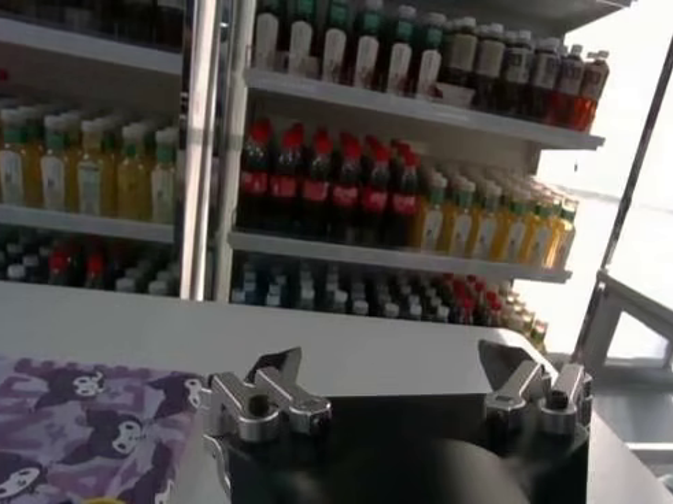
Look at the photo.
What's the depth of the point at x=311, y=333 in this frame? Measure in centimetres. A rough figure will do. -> 51 cm
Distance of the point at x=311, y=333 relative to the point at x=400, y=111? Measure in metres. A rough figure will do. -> 0.68 m
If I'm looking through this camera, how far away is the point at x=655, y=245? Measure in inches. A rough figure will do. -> 73 in
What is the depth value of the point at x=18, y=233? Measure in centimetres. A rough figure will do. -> 127 cm
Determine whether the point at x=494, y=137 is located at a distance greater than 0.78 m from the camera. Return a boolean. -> true
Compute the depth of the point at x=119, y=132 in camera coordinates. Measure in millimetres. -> 1070 mm
